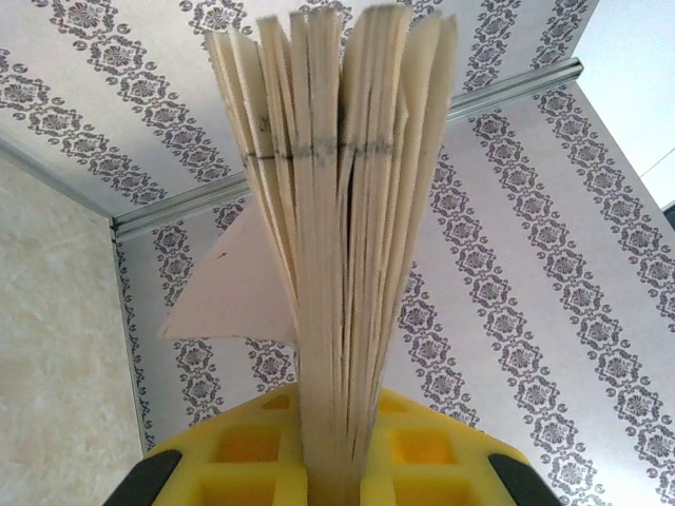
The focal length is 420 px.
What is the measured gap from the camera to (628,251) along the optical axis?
2.307 feet

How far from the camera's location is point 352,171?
51 mm

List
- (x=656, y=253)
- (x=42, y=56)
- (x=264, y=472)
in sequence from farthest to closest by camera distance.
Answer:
(x=656, y=253)
(x=42, y=56)
(x=264, y=472)

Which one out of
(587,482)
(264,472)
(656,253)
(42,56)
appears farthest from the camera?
(656,253)

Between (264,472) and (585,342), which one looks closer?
(264,472)

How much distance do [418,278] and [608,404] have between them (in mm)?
353

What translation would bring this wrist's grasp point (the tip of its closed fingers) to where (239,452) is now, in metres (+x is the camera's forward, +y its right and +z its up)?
(-0.021, -0.017, -0.001)

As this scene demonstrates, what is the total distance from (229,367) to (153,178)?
0.370m

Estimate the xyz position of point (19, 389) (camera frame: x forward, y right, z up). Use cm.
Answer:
(45.5, -34.5, -14.8)

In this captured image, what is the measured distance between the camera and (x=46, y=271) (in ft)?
1.836

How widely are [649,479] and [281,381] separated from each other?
58.2 centimetres

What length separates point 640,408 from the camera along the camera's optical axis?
637mm

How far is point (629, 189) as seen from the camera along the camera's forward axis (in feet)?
2.402

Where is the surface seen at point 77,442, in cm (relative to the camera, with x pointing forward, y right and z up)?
(51.2, -31.6, -23.2)

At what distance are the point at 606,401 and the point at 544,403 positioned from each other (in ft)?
0.307

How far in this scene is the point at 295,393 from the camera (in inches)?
3.38

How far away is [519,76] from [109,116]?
0.730 meters

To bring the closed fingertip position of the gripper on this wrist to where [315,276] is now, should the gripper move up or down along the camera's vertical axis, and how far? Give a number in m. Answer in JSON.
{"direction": "up", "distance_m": 0.032}

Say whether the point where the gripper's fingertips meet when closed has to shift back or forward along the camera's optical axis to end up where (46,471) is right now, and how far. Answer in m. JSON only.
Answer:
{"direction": "forward", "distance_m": 0.361}

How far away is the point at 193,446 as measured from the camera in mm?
66

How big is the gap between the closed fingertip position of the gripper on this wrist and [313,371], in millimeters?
41

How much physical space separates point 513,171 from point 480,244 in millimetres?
158

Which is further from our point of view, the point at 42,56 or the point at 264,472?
the point at 42,56

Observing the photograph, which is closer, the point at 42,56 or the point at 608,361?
the point at 42,56

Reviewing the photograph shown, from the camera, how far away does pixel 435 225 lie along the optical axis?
76.3cm

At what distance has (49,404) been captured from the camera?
48.7 centimetres

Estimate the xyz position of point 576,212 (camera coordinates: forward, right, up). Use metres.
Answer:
(0.734, 0.438, 0.079)
